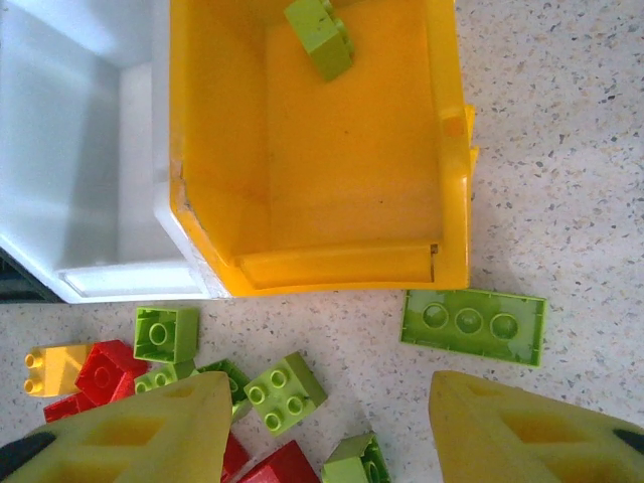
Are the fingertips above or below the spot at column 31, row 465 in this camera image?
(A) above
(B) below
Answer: (A)
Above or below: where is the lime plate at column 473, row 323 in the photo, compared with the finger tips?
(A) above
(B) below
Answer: (A)
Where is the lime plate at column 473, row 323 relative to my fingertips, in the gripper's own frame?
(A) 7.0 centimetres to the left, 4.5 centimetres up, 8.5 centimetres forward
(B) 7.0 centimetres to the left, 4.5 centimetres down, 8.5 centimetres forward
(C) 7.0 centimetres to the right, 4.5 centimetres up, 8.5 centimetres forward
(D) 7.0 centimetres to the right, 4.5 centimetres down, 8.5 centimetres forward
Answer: (D)
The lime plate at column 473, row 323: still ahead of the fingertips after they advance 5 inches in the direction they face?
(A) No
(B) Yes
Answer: (A)
